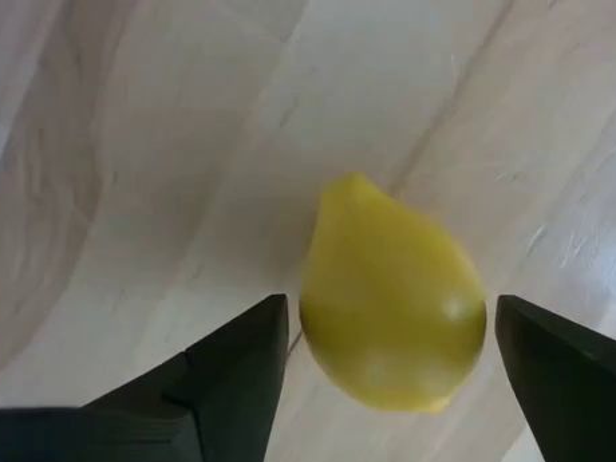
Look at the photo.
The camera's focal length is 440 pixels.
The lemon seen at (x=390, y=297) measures 4.8 centimeters across.
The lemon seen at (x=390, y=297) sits 9.6 centimeters from the camera.
